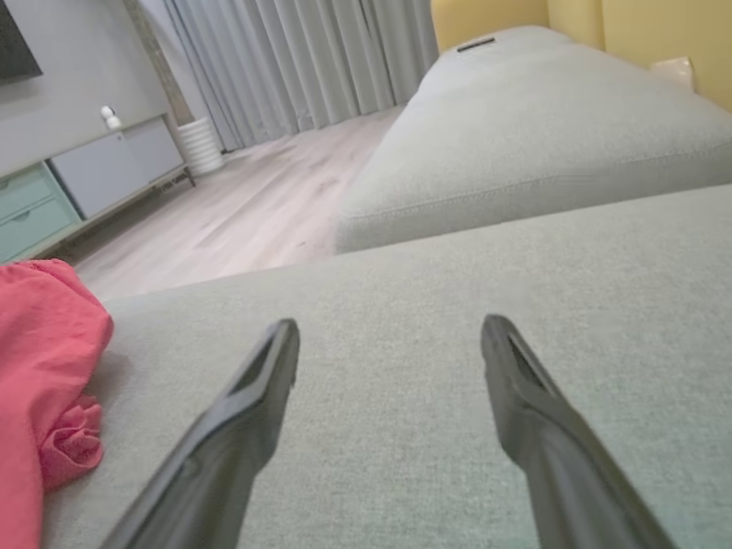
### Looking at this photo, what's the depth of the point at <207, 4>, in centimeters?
360.2 centimeters

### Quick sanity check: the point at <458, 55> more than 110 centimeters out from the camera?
yes

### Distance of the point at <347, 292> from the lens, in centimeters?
33.3 centimeters

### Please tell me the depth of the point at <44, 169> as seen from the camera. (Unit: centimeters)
216.7 centimeters

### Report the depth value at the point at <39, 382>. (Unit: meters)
0.259 meters

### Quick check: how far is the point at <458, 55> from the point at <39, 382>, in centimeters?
193.6 centimeters

